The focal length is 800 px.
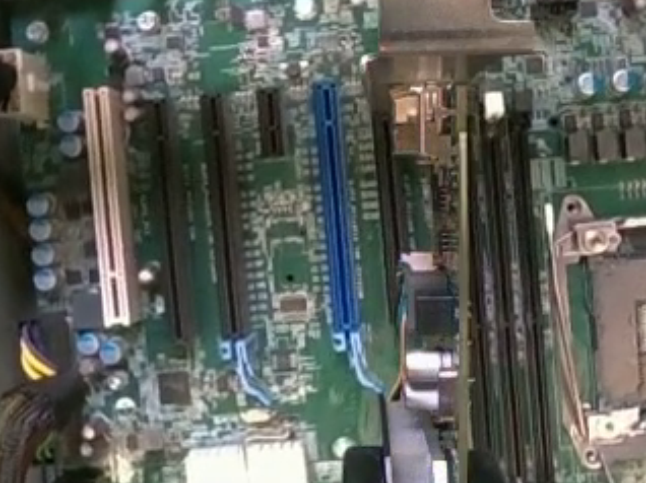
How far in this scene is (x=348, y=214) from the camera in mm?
296

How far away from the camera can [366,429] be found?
30.1 cm

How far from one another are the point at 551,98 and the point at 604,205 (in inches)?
1.75

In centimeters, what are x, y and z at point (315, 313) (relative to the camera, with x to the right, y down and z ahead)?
(-0.2, 2.7, 30.0)

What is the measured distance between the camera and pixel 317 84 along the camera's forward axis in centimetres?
28.8

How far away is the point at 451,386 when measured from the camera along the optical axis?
141 millimetres

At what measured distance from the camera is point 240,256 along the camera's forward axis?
29.9cm

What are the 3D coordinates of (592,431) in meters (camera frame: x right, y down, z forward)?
(0.099, 0.070, 0.291)

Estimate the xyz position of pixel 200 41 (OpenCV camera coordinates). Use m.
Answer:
(-0.045, -0.074, 0.298)

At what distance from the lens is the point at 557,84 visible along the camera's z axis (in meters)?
0.29

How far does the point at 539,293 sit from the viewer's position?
0.958 ft

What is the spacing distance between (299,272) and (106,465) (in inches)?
4.07

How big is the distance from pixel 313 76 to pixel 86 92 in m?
0.08

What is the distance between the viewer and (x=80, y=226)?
0.989 feet

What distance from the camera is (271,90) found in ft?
0.94

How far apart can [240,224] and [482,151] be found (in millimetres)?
93

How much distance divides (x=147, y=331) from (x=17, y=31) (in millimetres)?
122

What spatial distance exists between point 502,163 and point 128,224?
0.14 meters
